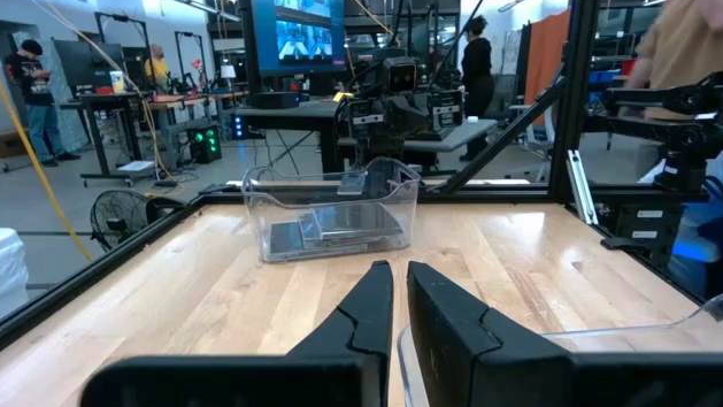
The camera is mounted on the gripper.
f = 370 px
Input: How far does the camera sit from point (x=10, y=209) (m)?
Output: about 3.14m
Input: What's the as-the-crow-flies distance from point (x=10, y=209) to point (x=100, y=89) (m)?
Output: about 1.31m
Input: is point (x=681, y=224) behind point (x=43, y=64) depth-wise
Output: no
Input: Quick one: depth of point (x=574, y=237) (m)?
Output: about 0.58m
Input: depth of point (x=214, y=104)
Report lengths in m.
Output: about 4.81m
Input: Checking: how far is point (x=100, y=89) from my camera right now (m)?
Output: about 3.53m
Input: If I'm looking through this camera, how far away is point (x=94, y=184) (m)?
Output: about 3.67m
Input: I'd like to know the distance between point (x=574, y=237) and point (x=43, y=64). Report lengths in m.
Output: about 4.90m
